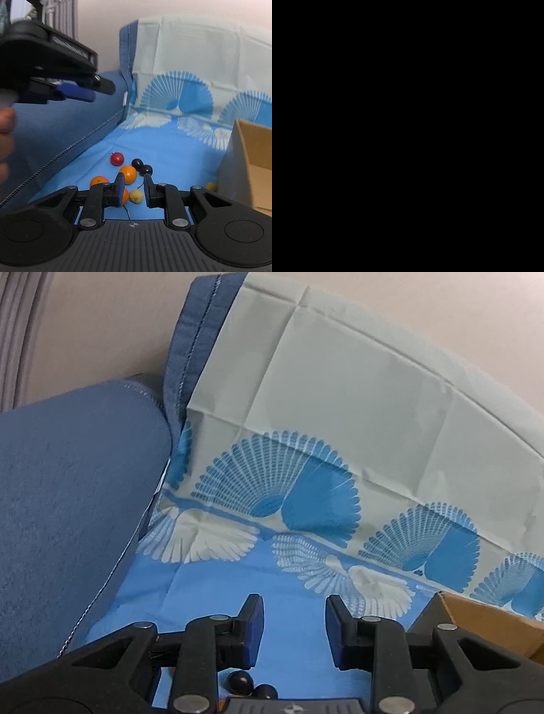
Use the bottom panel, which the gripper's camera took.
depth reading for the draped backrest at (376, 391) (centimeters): 53
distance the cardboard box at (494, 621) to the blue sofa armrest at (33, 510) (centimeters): 52
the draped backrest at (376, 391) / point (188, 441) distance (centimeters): 31
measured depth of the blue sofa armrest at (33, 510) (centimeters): 21
